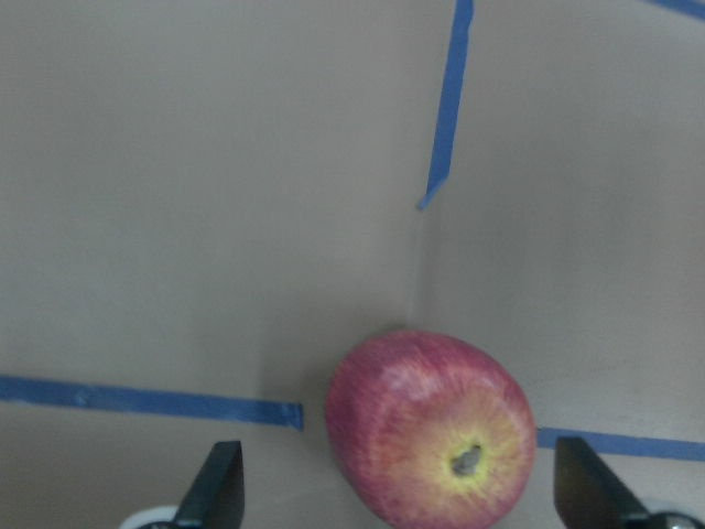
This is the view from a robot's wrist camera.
The apple @ (430, 430) is at a depth of 17.1 cm.
The camera sees pixel (155, 255) at a depth of 21.3 cm.
The depth of pixel (297, 400) is 22.3 cm.
The estimated depth of pixel (20, 368) from the camera is 20.0 cm.
The distance from pixel (155, 255) to the apple @ (430, 430) is 13.0 cm.
